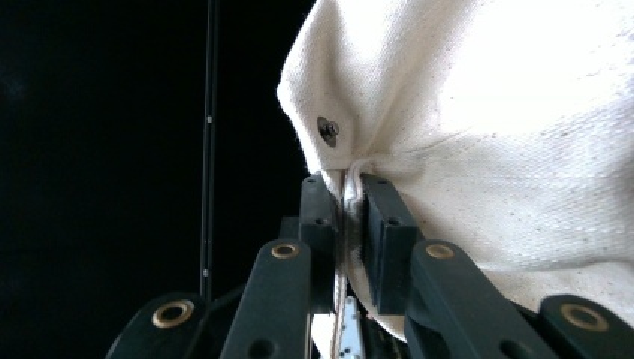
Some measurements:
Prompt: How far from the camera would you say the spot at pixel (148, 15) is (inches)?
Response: Depth: 42.4 in.

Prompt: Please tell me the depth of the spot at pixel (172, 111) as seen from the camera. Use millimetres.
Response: Looks like 1123 mm.

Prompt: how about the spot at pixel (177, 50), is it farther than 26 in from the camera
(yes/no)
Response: yes

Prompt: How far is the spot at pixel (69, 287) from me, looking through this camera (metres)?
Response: It's 1.059 m away.

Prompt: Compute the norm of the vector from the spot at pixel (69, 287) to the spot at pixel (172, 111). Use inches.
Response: It comes to 26.5 in.

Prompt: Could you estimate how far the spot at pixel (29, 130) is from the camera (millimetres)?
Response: 997 mm from the camera.

